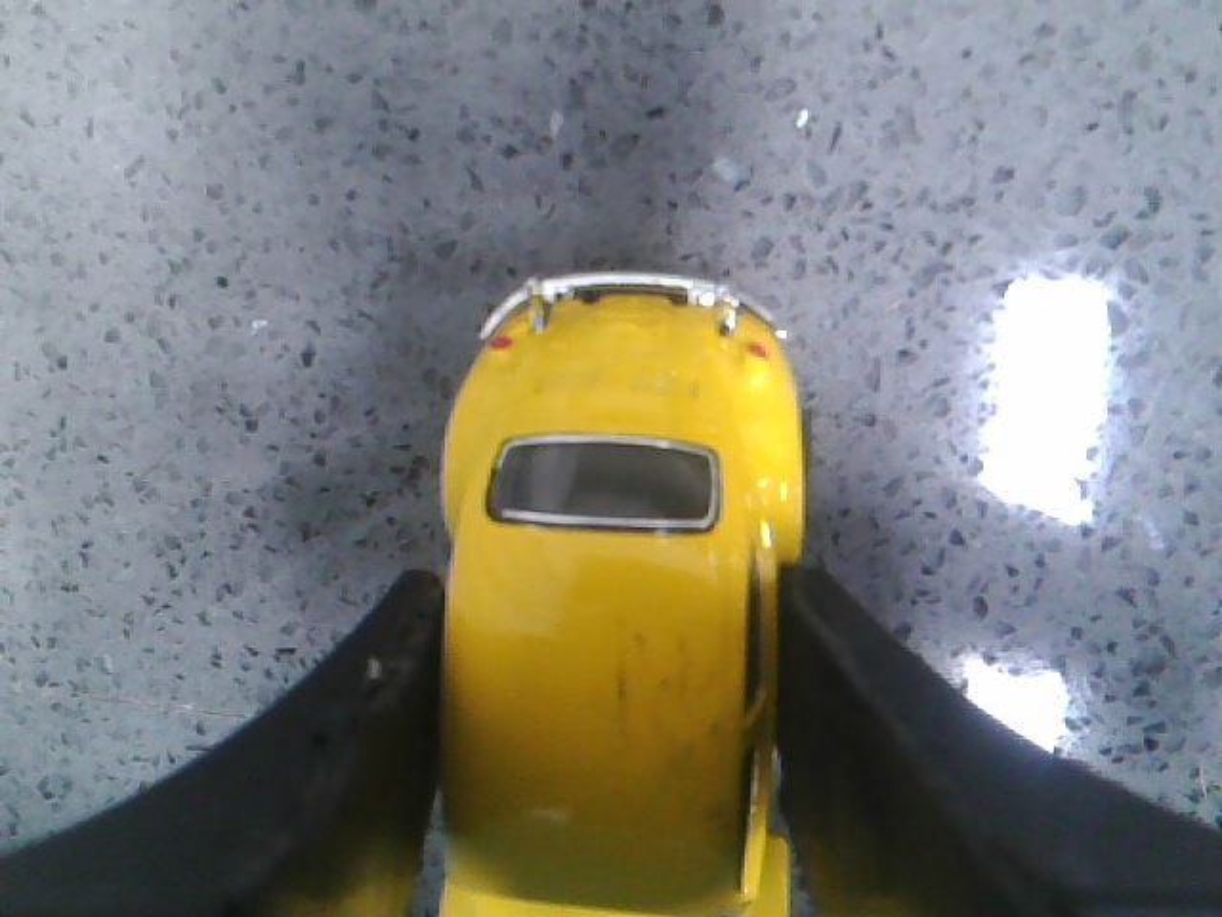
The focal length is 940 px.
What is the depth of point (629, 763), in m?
0.094
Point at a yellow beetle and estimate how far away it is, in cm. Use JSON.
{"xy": [621, 482], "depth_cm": 9.8}
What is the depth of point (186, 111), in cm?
13.7
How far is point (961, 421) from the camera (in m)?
0.123
